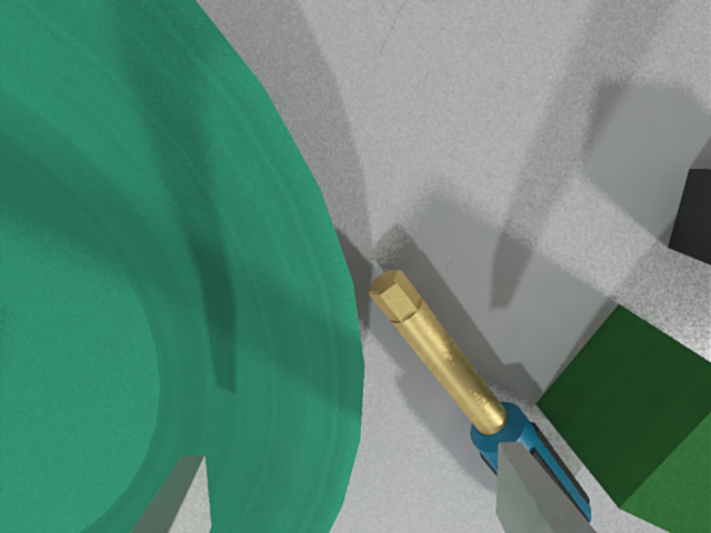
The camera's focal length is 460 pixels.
The screwdriver at pixel [470, 385] has a depth from the camera of 122 millimetres.
Looking through the camera, the cube at pixel [640, 421] is about 114 millimetres away.
The distance between the camera and pixel [194, 164] comes out to 92 millimetres.
